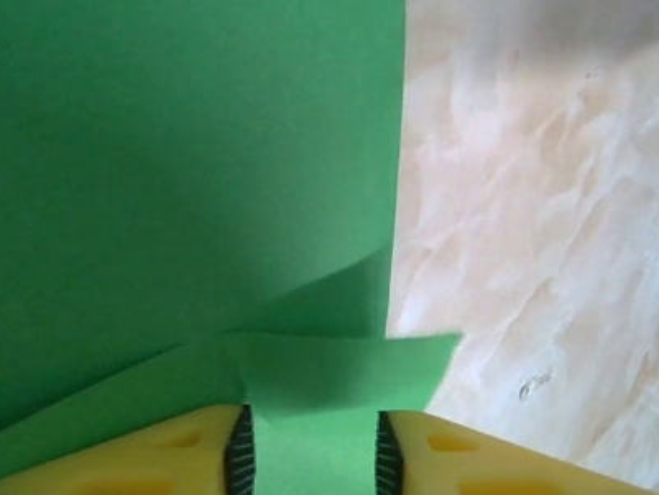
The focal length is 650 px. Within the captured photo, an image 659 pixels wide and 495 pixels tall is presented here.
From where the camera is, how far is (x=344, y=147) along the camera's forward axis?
93 millimetres

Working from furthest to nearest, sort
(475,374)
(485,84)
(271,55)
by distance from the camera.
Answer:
(475,374) → (485,84) → (271,55)

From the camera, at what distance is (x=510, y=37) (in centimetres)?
11.0

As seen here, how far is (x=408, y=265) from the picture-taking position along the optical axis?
0.114 meters

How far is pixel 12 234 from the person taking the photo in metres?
0.067

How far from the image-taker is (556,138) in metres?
0.131

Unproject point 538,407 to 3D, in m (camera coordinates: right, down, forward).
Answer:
(0.054, 0.041, 0.173)

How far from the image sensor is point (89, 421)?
7.9cm

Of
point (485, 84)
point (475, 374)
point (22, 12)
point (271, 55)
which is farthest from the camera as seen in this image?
point (475, 374)

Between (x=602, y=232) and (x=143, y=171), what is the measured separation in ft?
0.409

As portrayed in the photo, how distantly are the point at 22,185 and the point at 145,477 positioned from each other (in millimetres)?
34

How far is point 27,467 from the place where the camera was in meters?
0.074

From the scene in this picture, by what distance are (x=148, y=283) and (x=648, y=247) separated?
155 millimetres

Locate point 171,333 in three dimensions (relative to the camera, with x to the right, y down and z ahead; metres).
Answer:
(-0.021, 0.011, 0.085)

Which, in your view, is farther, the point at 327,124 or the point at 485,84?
the point at 485,84

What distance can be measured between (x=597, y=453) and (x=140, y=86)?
20.3 centimetres

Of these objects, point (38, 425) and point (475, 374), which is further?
point (475, 374)

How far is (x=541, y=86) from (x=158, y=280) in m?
0.081

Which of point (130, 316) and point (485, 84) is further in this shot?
point (485, 84)

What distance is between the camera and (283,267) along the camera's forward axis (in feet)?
0.309

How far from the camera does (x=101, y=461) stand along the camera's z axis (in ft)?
0.241

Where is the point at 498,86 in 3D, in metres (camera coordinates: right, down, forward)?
(0.030, -0.028, 0.112)

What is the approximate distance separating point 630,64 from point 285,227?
0.095 meters
